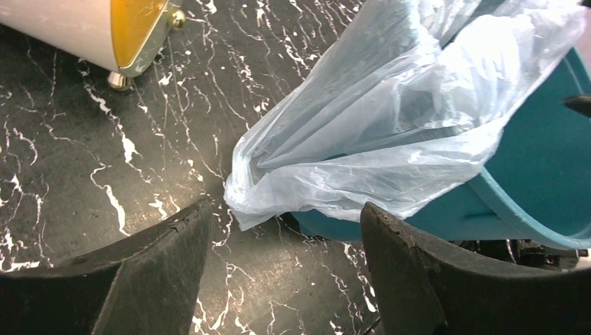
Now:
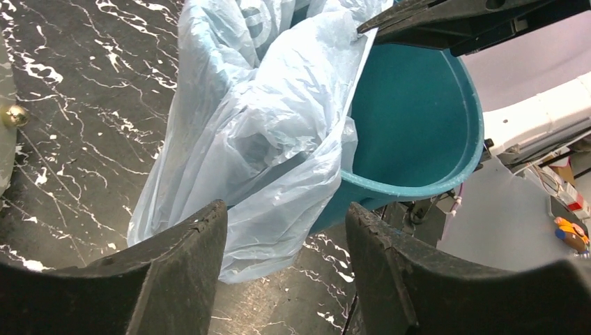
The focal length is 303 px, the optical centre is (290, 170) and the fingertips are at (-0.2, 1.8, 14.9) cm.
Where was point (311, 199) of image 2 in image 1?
[448, 170]
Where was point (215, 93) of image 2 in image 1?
[397, 47]
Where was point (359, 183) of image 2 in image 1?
[493, 188]
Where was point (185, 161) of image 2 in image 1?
[326, 100]
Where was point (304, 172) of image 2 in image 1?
[452, 144]
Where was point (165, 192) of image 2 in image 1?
[285, 125]
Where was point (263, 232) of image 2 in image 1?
[382, 184]
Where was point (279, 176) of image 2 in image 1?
[423, 140]
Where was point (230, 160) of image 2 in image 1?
[387, 107]
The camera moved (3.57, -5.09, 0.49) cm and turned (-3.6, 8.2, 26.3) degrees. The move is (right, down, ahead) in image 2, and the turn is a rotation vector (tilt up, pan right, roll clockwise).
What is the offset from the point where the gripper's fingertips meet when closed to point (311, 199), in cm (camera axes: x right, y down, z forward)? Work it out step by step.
Match in image 1: (448, 170)
Lens distortion: small
With the camera's turn undone = (448, 170) rotated by (3.6, -8.2, -26.3) degrees = (379, 95)
Parallax in y = 95 - 199 = -104 px
Pixels from centre = 95 - 170 = -75 px
Depth = (focal length * move down - pixels from centre * move ahead) / parallax = (303 * (-5.09) - (-75) * 0.49) / (-104) = (-1542.27 - (-36.75)) / (-104) = -1505.52 / (-104) = 14.5 cm
Right of the camera = (x - centre x) * depth / focal length = (311 - 290) * 14.5 / 303 = 1.0 cm
Down from the camera = (y - centre y) * depth / focal length = (199 - 170) * 14.5 / 303 = 1.4 cm
From the fingertips = (right, down, depth) - fingertips = (1.0, 1.4, 14.5) - (-0.2, 1.8, 14.9) = (1.2, -0.4, -0.4) cm
Between the fingers? yes
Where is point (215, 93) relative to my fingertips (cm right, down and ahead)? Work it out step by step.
Match in image 1: (397, 47)
Lens distortion: small
With the camera's turn undone = (397, 47) rotated by (3.6, -8.2, -26.3) degrees = (285, 3)
Parallax in y = 3 - 93 = -90 px
Pixels from centre = 3 - 170 = -167 px
Depth = (focal length * move down - pixels from centre * move ahead) / parallax = (303 * (-5.09) - (-167) * 0.49) / (-90) = (-1542.27 - (-81.83)) / (-90) = -1460.44 / (-90) = 16.2 cm
Right of the camera = (x - centre x) * depth / focal length = (215 - 290) * 16.2 / 303 = -4.0 cm
Down from the camera = (y - centre y) * depth / focal length = (93 - 170) * 16.2 / 303 = -4.1 cm
From the fingertips = (right, down, depth) - fingertips = (-4.0, -4.1, 16.2) - (-0.2, 1.8, 14.9) = (-3.8, -5.9, 1.3) cm
Between the fingers? no
